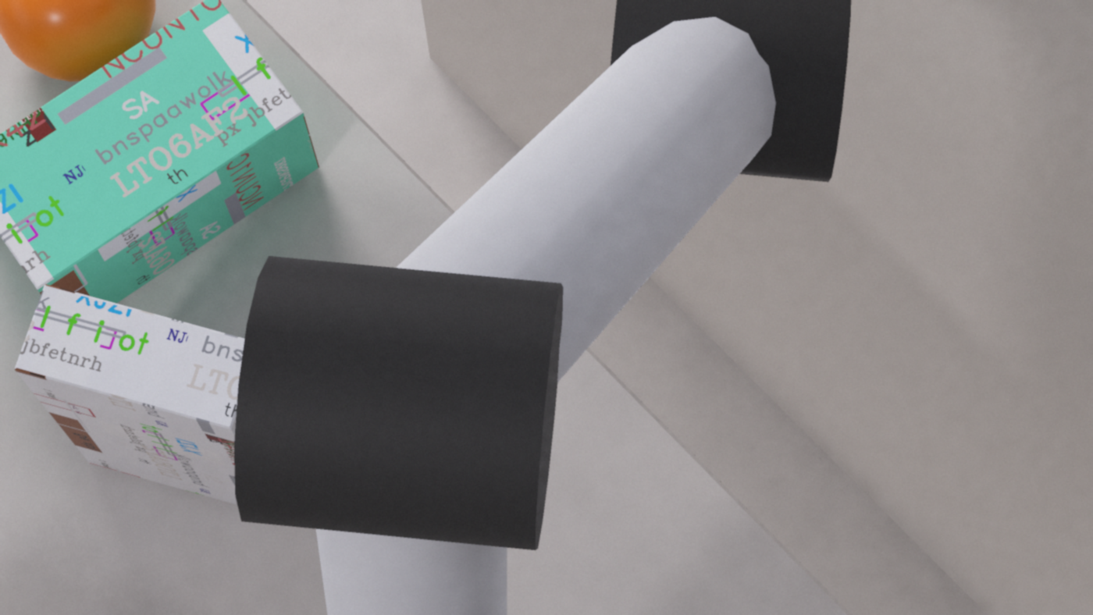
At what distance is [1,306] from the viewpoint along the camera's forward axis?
121.5 centimetres

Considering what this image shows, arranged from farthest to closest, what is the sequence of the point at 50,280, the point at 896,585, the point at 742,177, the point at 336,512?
the point at 896,585
the point at 742,177
the point at 50,280
the point at 336,512

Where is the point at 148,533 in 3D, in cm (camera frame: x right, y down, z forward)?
(-18.2, 10.3, 118.3)

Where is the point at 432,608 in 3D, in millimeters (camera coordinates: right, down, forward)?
(-33, 88, 759)

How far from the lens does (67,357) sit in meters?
1.037

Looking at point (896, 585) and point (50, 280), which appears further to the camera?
point (896, 585)

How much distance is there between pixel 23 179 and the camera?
115.5 cm

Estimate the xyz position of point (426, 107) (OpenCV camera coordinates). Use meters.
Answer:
(-0.094, -0.157, 2.027)

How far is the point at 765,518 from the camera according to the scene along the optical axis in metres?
1.928

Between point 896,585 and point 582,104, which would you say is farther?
point 896,585

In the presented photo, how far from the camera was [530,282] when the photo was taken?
70.3 centimetres

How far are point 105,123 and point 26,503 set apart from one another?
0.586ft

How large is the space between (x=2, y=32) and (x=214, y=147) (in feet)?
0.425

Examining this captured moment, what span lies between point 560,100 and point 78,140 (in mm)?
700

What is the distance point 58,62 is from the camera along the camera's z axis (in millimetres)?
1200

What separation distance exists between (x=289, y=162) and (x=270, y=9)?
0.873 metres

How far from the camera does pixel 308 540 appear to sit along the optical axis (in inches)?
46.48

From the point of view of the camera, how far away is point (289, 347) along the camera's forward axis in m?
0.680

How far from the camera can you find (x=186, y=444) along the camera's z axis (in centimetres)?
108.3

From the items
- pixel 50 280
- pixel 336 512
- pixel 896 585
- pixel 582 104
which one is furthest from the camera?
pixel 896 585

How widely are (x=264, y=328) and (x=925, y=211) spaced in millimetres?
768

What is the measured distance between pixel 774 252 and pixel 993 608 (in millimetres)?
371
